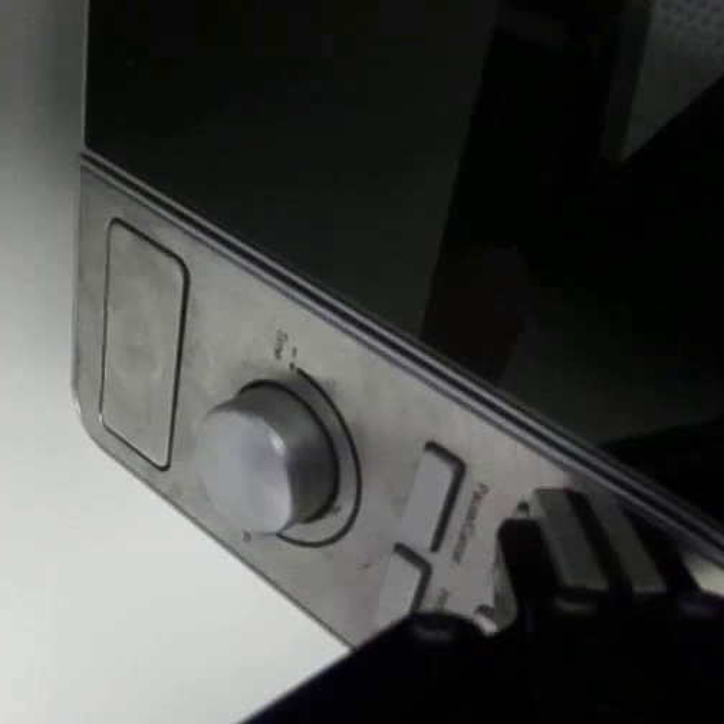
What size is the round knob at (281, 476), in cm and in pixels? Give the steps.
Physical size ≈ 3.1 cm
Edges: (231, 398), (311, 522)
Size in pixels = sqrt((311 - 231)^2 + (522 - 398)^2) = 148 px
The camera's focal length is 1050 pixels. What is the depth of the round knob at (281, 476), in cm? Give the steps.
Depth = focal length * physical size / size in pixels = 1050 * 3.1 / 148 = 22.0 cm
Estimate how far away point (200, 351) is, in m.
0.235
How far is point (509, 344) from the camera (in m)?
0.179
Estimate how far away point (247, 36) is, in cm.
19.4
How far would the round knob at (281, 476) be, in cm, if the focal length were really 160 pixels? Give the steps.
Depth = focal length * physical size / size in pixels = 160 * 3.1 / 148 = 3.4 cm
